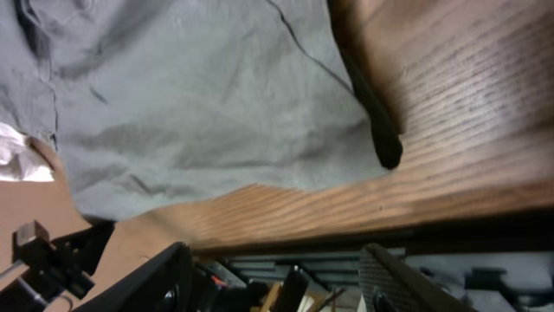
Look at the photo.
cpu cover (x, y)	Not in this picture
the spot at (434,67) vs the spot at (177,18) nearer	The spot at (434,67)
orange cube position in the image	No orange cube visible
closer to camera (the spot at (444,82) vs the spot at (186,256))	The spot at (186,256)
